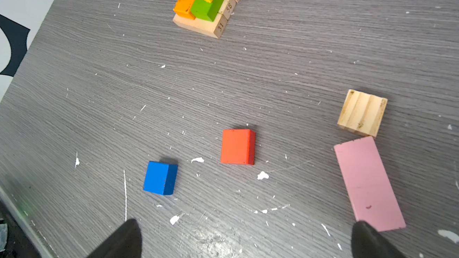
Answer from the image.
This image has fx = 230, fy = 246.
Relative to the gripper, how far over to the left or right is the blue block at x=161, y=172, in millimetres? Roughly is fine. Count right as positive.

-90

For this frame, decide whether the end effector is aligned with the yellow block at x=361, y=115 to within 50 millimetres. True or false?

false

gripper to the pink block at x=375, y=205: go left or go right?

right

Distance between end-effector fingertips and the red block at x=238, y=149, in millimetres? Roughly is fine.

125

